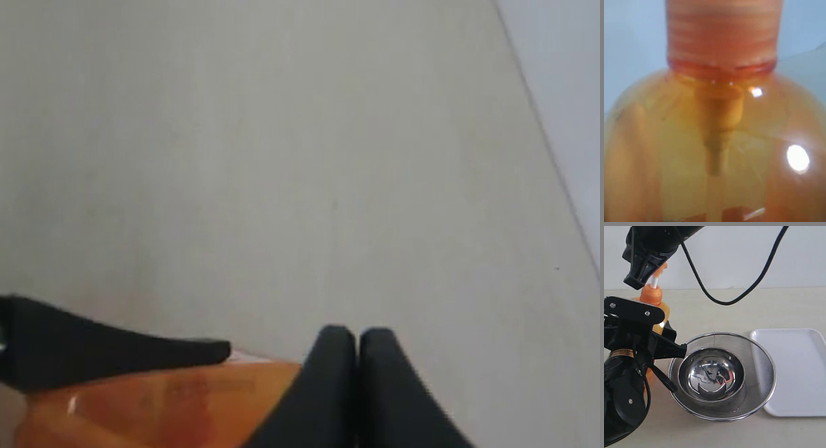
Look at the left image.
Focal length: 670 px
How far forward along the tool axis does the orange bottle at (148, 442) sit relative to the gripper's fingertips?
3.2 centimetres

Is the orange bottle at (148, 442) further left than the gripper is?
Yes

